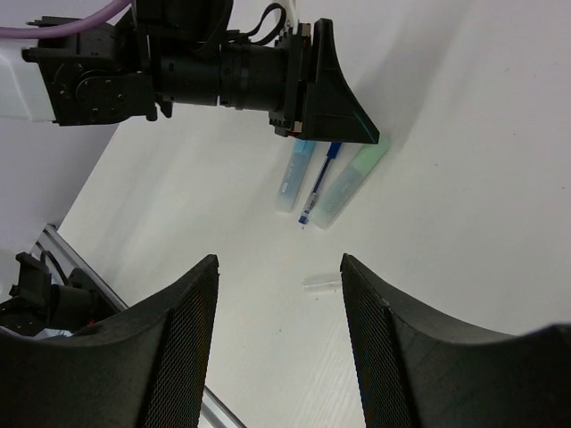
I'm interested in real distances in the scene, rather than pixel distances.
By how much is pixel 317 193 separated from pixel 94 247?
434 mm

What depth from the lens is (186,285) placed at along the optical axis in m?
0.108

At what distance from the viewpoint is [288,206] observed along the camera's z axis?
16.31 inches

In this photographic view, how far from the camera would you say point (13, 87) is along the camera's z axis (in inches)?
9.31

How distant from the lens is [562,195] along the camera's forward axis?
27.4 cm

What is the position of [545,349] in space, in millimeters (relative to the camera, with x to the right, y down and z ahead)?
(29, 15, 38)

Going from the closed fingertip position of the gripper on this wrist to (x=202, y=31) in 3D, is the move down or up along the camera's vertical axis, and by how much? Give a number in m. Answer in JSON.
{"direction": "up", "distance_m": 0.159}

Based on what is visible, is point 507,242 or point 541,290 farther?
point 507,242

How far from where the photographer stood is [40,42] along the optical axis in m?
0.242

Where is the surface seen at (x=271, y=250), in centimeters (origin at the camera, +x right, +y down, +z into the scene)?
(-1.4, 4.1, 40.4)

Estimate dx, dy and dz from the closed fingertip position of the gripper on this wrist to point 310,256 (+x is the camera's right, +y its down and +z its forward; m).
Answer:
(0.031, 0.024, 0.225)

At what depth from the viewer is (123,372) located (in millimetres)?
61

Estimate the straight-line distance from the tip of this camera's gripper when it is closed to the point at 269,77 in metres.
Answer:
0.198

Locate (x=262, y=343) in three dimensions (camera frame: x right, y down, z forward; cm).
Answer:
(-2.2, 13.6, 36.7)

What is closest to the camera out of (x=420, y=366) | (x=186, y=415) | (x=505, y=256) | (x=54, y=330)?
(x=420, y=366)

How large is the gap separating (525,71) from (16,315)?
619 mm

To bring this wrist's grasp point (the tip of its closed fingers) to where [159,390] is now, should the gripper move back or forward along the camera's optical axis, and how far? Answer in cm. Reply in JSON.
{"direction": "back", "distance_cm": 7.1}

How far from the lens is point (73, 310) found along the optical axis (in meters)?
0.489

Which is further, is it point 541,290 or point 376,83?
point 376,83

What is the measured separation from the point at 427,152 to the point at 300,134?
135 millimetres

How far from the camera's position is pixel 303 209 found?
0.399 m

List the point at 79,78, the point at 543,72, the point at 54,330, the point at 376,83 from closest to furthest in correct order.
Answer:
the point at 79,78
the point at 543,72
the point at 376,83
the point at 54,330

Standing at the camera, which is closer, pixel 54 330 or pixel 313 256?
pixel 313 256

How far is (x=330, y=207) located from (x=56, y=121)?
0.859 feet

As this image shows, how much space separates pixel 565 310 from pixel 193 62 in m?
0.336

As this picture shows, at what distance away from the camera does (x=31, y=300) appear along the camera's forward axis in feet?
1.410

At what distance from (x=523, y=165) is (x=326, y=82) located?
184 mm
